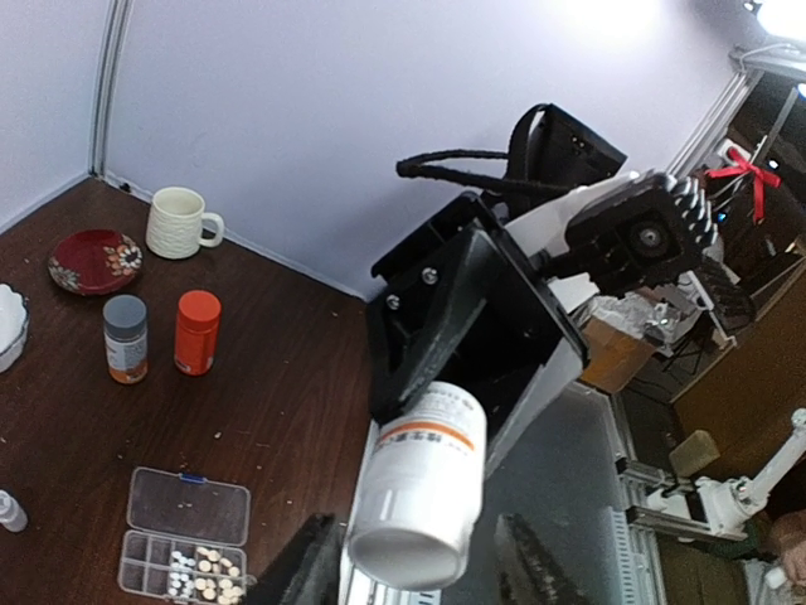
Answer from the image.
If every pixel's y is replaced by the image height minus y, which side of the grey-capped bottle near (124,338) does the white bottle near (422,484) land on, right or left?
right
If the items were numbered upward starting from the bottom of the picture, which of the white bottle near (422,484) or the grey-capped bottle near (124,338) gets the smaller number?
the white bottle
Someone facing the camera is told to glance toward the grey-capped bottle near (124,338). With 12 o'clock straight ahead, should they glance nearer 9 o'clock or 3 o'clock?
3 o'clock
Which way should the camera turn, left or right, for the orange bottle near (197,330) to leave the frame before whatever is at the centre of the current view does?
right
